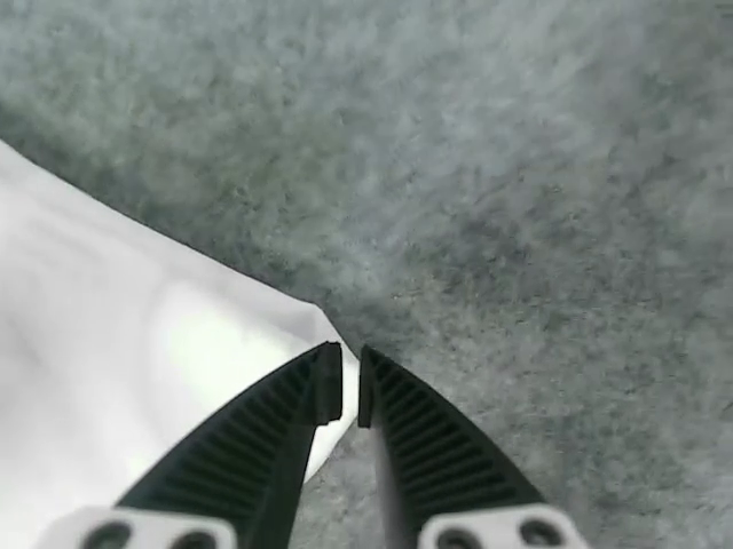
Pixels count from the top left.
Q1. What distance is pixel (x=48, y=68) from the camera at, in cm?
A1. Around 14.3 cm

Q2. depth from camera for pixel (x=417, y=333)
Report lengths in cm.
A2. Around 16.9 cm

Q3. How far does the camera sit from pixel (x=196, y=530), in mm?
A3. Around 72 mm

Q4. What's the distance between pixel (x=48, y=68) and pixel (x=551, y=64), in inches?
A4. Around 5.6 in

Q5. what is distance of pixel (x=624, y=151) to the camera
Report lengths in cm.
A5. Around 15.9 cm

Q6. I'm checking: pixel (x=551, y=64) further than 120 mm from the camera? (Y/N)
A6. Y

